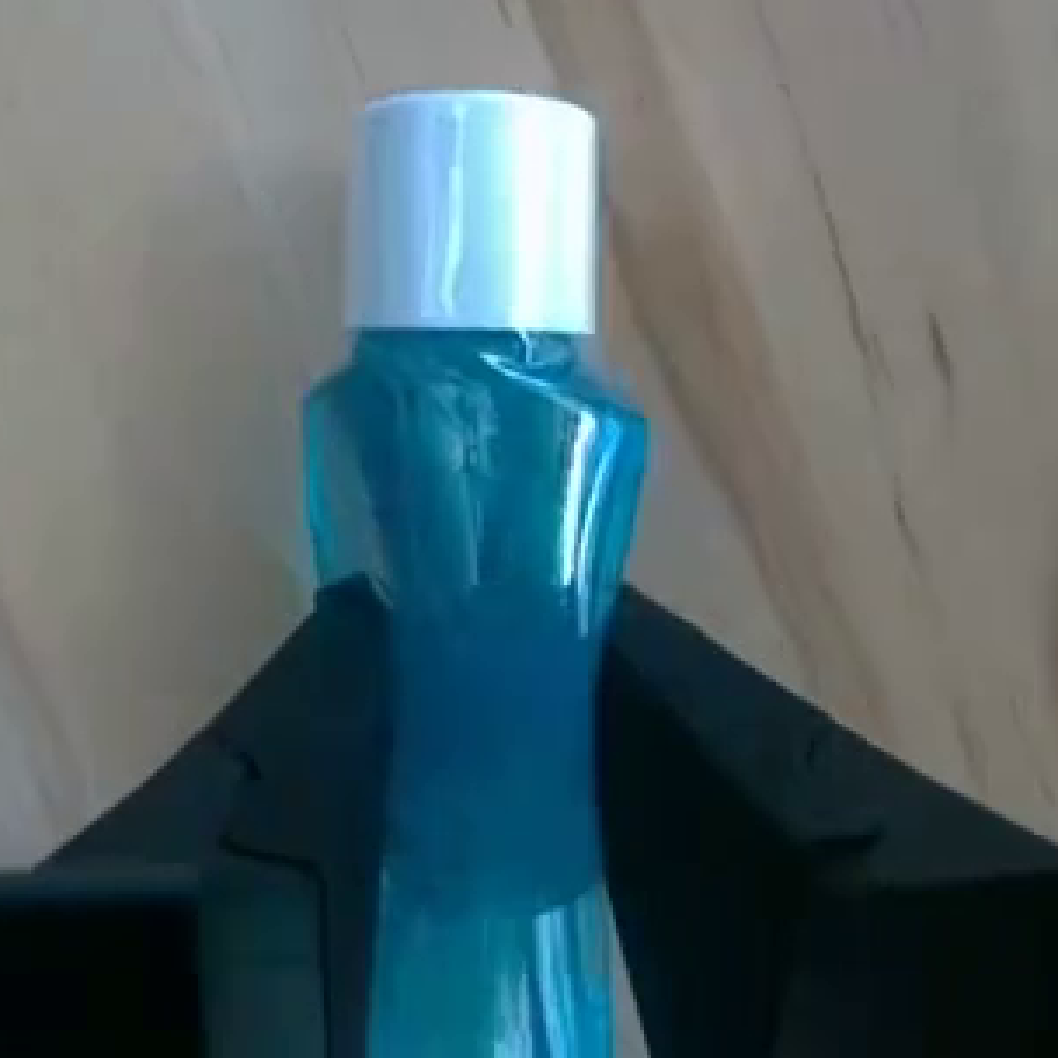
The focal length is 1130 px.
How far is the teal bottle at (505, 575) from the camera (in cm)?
8.7
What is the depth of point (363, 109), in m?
0.088
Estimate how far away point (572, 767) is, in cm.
8.8
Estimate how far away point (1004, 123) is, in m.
0.082
